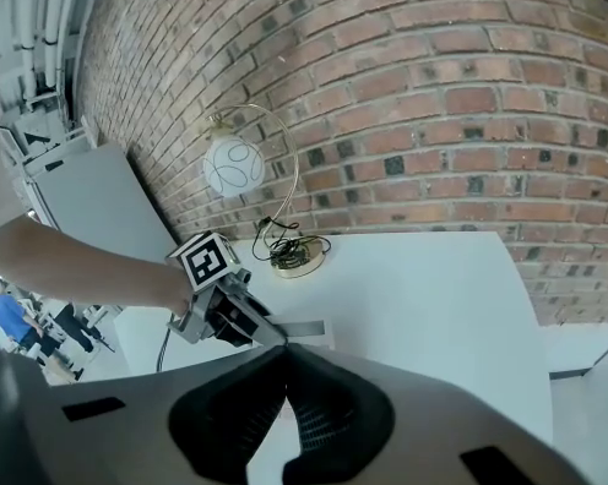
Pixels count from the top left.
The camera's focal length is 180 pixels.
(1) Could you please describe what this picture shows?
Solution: A wide-angle view from a gripper shows a person's arm with another gripper device at a white table, where a lamp stands in front of a brick wall, with people in the background.
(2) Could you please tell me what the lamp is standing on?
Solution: The lamp is standing on the white table.
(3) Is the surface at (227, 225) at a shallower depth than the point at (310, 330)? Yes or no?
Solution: No
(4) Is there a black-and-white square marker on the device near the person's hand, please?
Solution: Yes, there is a black-and-white square marker on the device.
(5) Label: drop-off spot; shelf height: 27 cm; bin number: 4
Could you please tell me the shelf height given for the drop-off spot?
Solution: The shelf height given for the drop-off spot is 27 cm.
